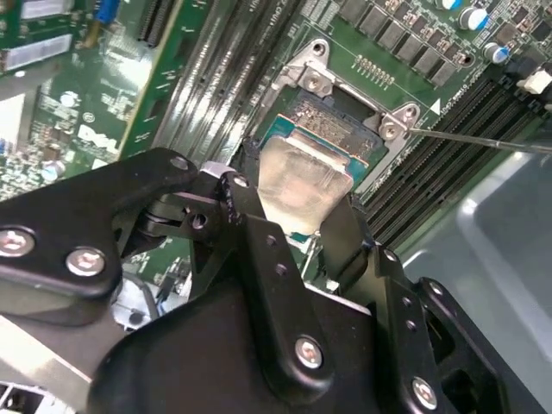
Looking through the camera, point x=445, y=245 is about 19.8 cm away.
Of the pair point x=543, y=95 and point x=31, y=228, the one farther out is point x=543, y=95.
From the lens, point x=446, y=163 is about 18.5 cm away.
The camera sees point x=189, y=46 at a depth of 14.6 cm.
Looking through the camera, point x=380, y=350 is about 7.8 cm away.
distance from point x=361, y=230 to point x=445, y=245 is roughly 9.5 cm
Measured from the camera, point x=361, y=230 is 13.1 cm away.
